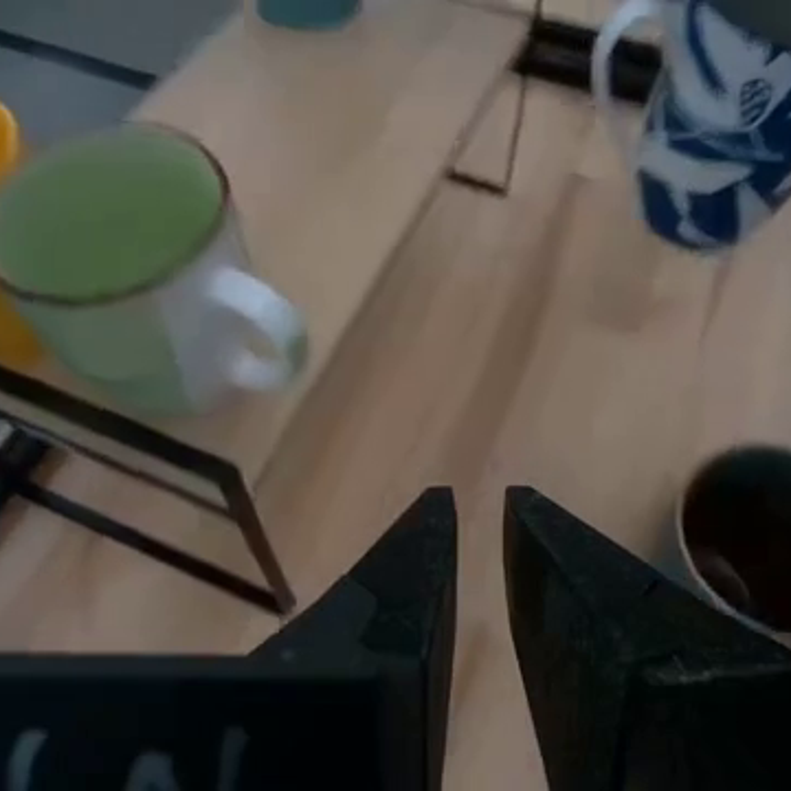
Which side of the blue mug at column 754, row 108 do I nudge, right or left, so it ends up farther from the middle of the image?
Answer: left
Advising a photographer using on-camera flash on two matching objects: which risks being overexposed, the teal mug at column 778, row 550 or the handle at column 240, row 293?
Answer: the handle
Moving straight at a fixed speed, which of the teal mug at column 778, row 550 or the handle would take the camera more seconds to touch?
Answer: the teal mug
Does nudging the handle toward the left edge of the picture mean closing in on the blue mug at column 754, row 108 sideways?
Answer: no
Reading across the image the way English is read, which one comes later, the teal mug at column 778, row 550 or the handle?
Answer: the teal mug
